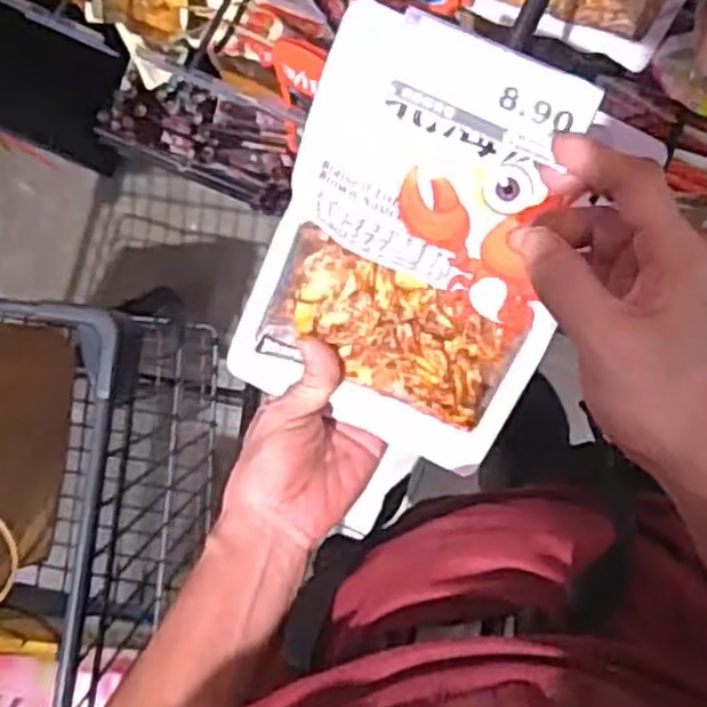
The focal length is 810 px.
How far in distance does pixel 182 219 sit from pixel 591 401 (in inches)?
46.80

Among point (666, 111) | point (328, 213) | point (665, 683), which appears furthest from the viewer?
point (666, 111)

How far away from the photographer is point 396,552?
0.452m

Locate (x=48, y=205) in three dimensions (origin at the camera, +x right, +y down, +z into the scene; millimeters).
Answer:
(-514, -259, 1434)

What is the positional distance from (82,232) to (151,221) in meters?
0.120

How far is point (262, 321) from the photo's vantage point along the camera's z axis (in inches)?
20.20

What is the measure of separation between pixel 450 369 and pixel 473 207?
0.114 meters

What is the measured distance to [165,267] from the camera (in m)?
1.426

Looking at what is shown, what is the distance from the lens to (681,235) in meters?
0.301

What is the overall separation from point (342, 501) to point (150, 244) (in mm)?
1011

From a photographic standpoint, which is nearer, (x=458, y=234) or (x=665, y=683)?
(x=665, y=683)

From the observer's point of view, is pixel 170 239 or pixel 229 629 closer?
pixel 229 629

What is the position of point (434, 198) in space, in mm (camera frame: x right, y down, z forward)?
(43, -83, 422)

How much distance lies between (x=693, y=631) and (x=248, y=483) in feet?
0.818

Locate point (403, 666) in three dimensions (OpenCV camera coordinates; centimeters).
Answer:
(2.4, 13.6, 38.4)

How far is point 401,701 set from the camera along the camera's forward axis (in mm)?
363

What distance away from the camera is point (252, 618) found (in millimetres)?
476

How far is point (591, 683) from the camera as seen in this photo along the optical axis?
34.4 centimetres

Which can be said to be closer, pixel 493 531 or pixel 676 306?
pixel 676 306

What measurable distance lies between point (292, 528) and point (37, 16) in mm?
541

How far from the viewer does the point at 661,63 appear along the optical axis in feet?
1.973

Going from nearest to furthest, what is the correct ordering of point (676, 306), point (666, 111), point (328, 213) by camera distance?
point (676, 306), point (328, 213), point (666, 111)

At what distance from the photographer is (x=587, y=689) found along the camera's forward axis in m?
0.341
